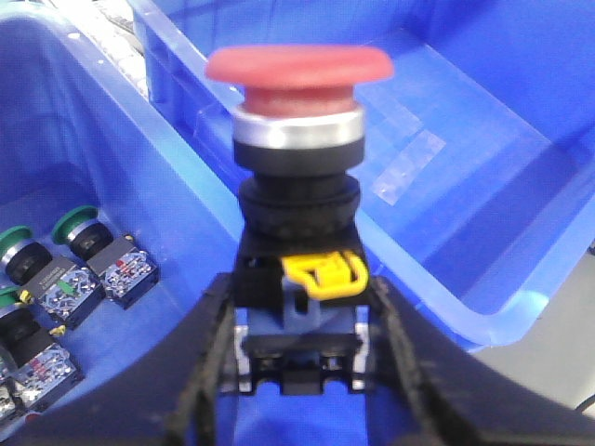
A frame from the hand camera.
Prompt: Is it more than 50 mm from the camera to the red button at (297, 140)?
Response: Yes

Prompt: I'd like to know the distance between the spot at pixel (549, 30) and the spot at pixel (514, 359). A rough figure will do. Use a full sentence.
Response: The distance from the spot at pixel (549, 30) to the spot at pixel (514, 359) is 364 mm.

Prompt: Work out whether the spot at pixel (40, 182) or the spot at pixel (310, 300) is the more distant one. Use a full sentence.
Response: Of the pair the spot at pixel (40, 182) and the spot at pixel (310, 300), the one farther out is the spot at pixel (40, 182).

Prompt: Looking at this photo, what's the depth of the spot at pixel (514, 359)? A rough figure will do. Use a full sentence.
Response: Along the camera's viewing axis, the spot at pixel (514, 359) is 399 mm out.

